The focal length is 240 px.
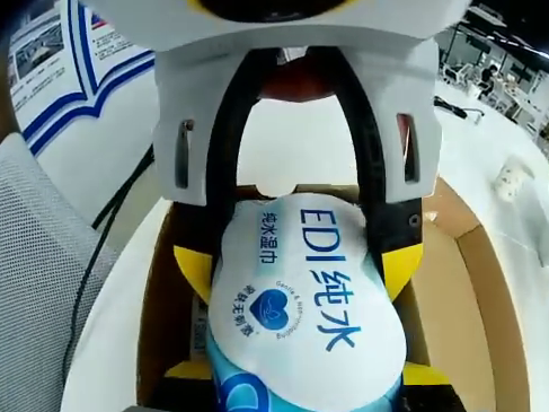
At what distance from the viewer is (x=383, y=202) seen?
83mm

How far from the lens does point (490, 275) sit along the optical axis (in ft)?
0.530

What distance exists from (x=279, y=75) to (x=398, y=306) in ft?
0.465

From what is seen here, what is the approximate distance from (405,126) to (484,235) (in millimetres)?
221

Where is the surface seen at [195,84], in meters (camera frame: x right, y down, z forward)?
(-0.029, -0.044, 0.074)

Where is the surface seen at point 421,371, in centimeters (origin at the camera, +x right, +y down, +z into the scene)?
(5.8, 6.5, 6.5)

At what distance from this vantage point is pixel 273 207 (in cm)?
12.2

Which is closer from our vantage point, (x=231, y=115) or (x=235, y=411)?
(x=235, y=411)

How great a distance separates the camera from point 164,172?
9.0cm

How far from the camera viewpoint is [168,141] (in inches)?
3.36

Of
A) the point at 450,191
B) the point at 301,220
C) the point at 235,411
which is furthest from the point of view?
the point at 450,191

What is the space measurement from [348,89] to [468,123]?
775mm

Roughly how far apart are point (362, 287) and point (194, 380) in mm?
76

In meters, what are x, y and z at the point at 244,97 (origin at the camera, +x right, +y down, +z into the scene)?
(-0.012, -0.041, 0.083)

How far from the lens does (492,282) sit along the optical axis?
0.517 ft

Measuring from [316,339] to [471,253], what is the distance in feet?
0.780

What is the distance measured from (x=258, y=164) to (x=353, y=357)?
28.9 cm

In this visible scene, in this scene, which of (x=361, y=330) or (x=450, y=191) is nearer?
(x=361, y=330)

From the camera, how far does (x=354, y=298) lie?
0.080 metres

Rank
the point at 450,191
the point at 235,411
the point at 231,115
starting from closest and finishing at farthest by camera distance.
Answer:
the point at 235,411 < the point at 231,115 < the point at 450,191

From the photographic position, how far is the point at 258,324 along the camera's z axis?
0.243 ft

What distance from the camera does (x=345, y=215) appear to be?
118 millimetres
